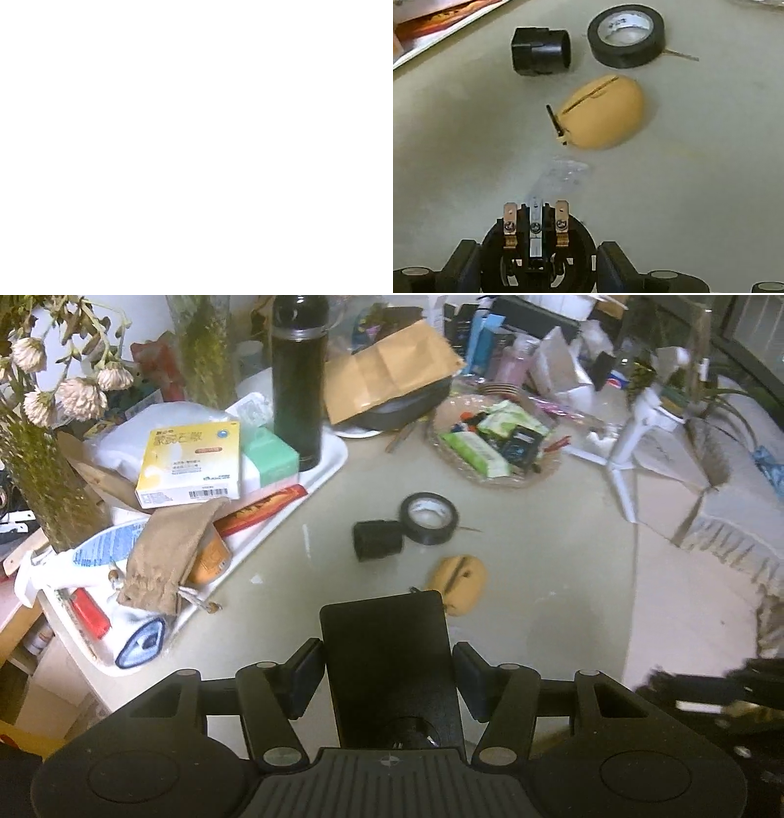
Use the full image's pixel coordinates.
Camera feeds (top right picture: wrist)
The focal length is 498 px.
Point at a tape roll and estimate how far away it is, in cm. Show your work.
Location: (626, 35)
Edges: (587, 36), (666, 36)
Span in the image = 666 − 587 = 79 px
Physical span ≈ 7.1 cm
Depth = focal length × physical span / span in the image = 498 × 7.1 / 79 = 44.8 cm
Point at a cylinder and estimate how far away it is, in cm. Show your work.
Location: (541, 51)
Edges: (510, 52), (571, 52)
Span in the image = 571 − 510 = 61 px
Physical span ≈ 5.3 cm
Depth = focal length × physical span / span in the image = 498 × 5.3 / 61 = 43.3 cm
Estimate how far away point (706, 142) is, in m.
0.368
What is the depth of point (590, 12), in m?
0.503
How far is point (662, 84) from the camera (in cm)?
41.6
